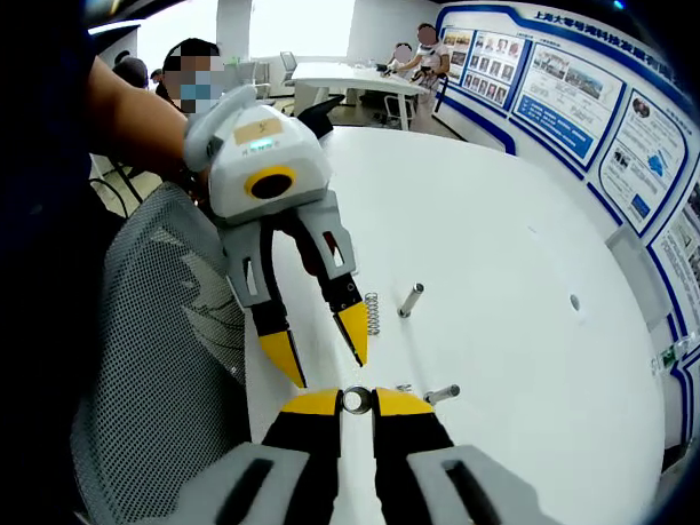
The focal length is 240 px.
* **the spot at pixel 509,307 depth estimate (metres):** 0.312
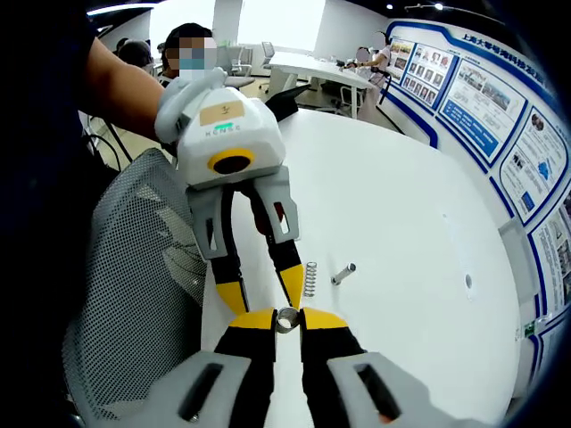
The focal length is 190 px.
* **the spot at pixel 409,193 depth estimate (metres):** 0.436
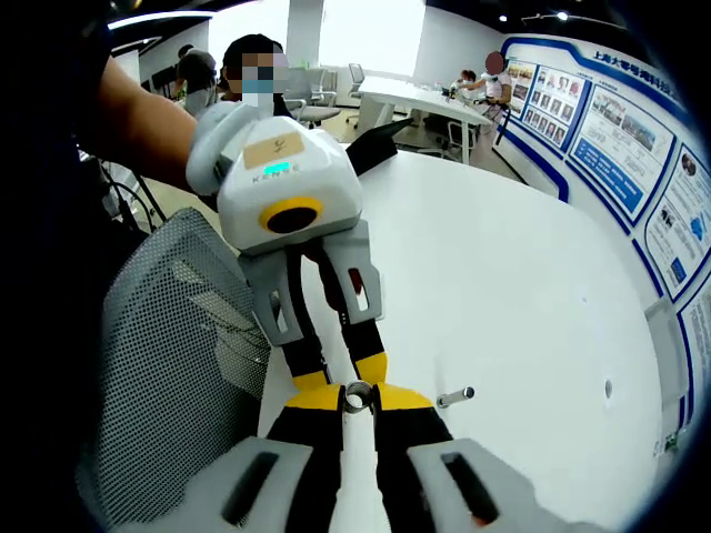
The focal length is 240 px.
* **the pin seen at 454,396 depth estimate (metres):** 0.189
